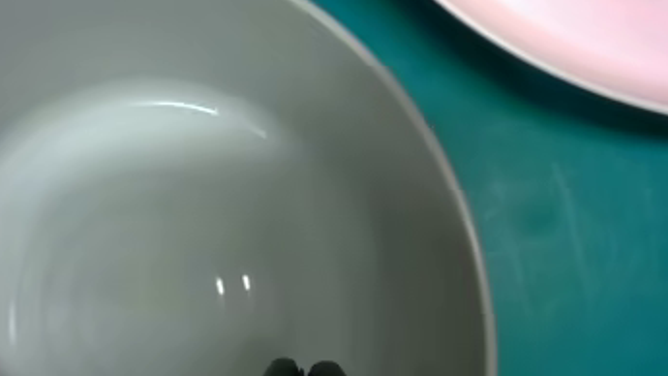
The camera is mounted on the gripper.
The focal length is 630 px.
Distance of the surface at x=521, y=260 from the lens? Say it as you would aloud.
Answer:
five inches
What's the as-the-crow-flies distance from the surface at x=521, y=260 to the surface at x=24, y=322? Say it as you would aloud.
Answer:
four inches
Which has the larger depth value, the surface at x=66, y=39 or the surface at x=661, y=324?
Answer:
the surface at x=661, y=324
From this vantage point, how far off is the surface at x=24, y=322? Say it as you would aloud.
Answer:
five inches
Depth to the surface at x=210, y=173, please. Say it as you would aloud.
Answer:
five inches
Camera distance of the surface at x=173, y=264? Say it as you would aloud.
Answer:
five inches
